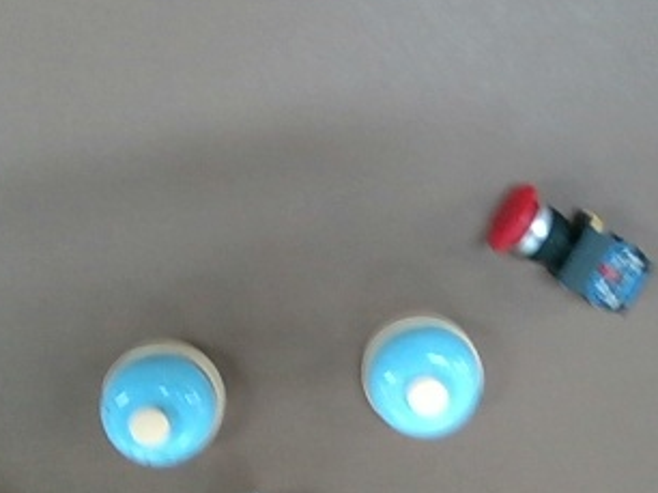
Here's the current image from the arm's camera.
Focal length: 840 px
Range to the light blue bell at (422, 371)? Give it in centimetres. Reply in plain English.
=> From where the picture was taken, the light blue bell at (422, 371) is about 41.8 centimetres away.
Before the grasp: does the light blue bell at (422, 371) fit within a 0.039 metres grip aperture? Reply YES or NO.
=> NO
